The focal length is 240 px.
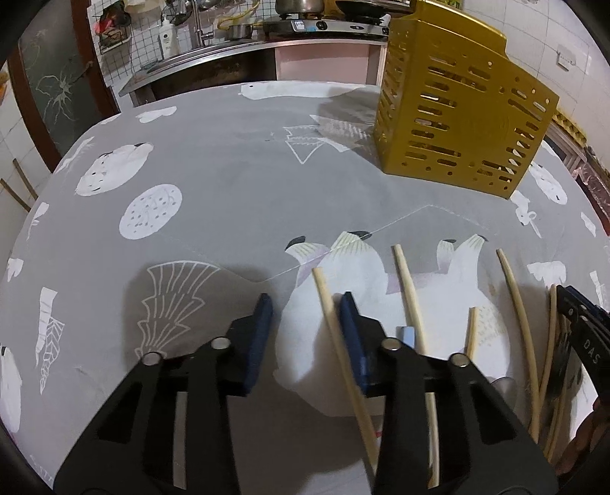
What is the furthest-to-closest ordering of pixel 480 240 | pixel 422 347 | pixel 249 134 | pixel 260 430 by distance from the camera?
pixel 249 134, pixel 480 240, pixel 422 347, pixel 260 430

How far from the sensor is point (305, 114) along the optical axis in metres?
0.235

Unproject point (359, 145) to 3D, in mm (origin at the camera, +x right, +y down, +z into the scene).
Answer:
(51, -92, 204)

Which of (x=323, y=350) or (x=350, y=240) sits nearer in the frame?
(x=323, y=350)

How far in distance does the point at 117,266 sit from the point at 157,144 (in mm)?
161

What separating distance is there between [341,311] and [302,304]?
2.1 centimetres

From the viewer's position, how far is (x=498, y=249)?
139 millimetres

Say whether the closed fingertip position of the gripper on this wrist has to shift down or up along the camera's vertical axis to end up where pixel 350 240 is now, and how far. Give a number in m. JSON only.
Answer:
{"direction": "up", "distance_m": 0.036}

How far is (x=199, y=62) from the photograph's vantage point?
0.587 m

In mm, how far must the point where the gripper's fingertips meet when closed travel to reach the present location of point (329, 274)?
22

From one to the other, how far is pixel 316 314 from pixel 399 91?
0.160m

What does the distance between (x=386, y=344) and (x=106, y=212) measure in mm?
239

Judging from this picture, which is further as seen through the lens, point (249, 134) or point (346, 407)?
point (249, 134)

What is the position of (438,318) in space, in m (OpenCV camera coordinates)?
(0.076, 0.044, 0.115)

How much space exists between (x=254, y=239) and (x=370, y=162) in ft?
0.392

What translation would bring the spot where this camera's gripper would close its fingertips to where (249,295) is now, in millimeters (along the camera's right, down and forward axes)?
(-30, -5, -5)

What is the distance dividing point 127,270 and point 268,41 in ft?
3.186

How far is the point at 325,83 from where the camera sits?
0.944 feet

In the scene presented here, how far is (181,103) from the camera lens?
11.17 inches

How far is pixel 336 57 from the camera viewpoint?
866 mm

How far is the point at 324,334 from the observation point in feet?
0.372

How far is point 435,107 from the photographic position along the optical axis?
0.129 metres

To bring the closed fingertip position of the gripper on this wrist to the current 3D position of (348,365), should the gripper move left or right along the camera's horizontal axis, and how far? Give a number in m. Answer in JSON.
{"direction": "right", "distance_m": 0.022}

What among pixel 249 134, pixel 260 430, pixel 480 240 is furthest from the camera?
pixel 249 134

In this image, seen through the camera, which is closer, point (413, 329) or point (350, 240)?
point (413, 329)

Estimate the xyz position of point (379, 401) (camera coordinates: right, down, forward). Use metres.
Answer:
(0.036, 0.078, 0.092)

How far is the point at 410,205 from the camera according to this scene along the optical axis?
0.163 metres
